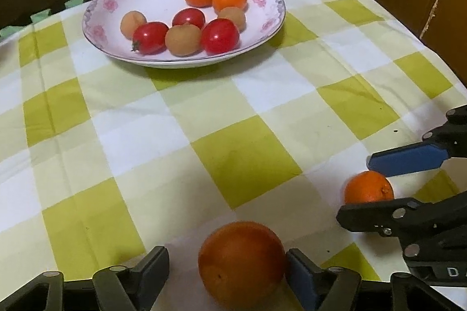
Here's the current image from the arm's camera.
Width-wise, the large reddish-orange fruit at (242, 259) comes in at 1.6 inches.
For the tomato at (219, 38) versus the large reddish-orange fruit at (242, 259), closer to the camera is the large reddish-orange fruit.
